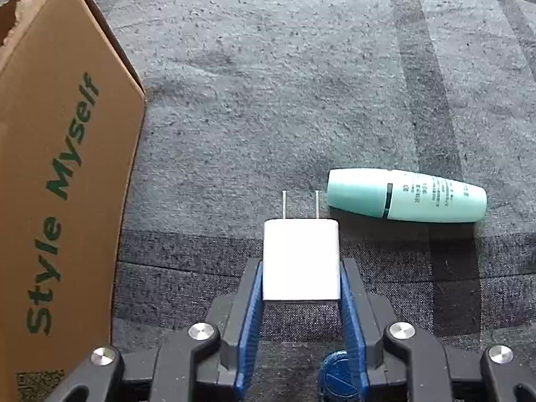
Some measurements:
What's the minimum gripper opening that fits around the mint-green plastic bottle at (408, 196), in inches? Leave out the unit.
1.0
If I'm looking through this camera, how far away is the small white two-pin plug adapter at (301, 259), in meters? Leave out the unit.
0.114
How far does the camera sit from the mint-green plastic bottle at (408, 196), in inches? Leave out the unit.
6.4
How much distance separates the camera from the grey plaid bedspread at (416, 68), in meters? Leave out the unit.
0.218
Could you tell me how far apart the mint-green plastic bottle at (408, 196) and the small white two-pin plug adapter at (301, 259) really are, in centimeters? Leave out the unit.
7.5
